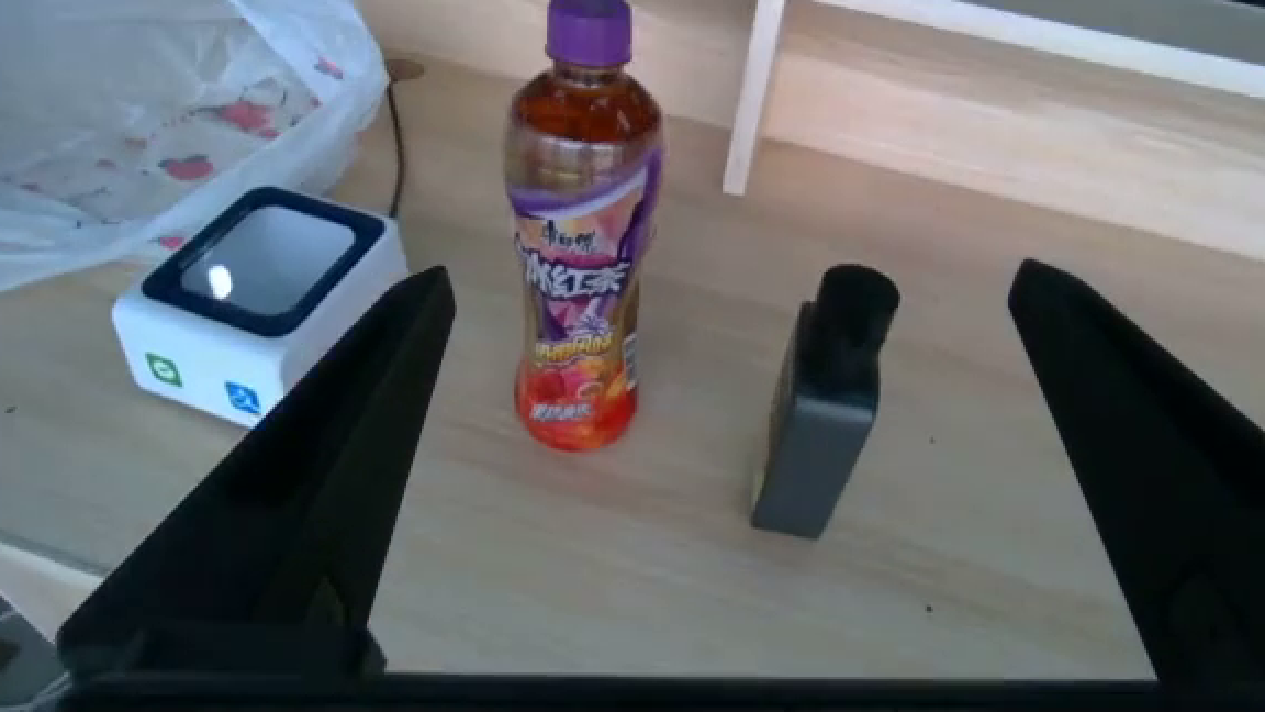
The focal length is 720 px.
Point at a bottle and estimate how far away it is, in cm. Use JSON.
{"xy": [587, 119], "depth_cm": 24.5}
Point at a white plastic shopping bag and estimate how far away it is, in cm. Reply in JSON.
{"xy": [187, 71], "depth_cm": 59.2}
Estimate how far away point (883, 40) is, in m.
0.557
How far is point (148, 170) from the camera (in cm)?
51.0
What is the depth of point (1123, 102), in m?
0.526
